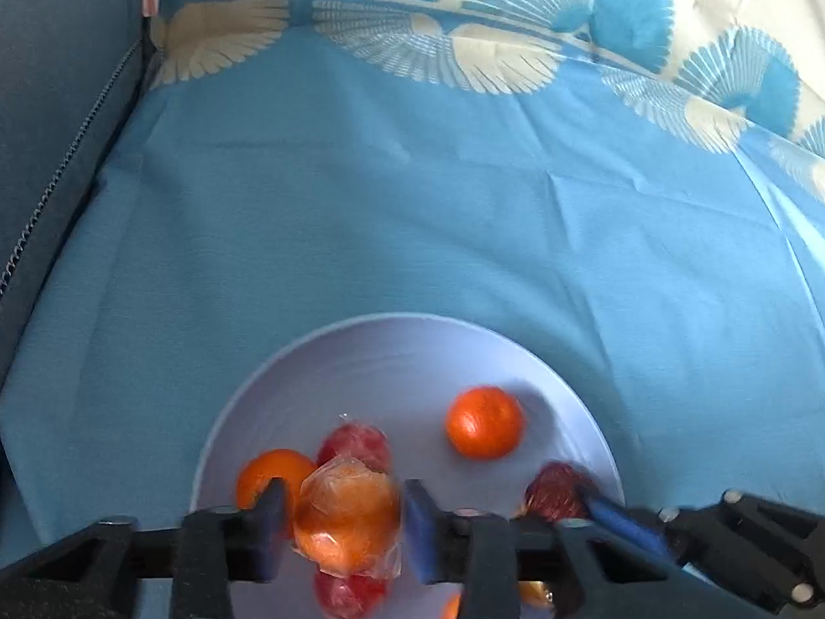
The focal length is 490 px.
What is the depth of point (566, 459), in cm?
22.0
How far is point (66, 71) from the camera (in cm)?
24.4
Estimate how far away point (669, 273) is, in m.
0.304
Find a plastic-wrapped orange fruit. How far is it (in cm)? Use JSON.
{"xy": [484, 418], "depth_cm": 21.1}
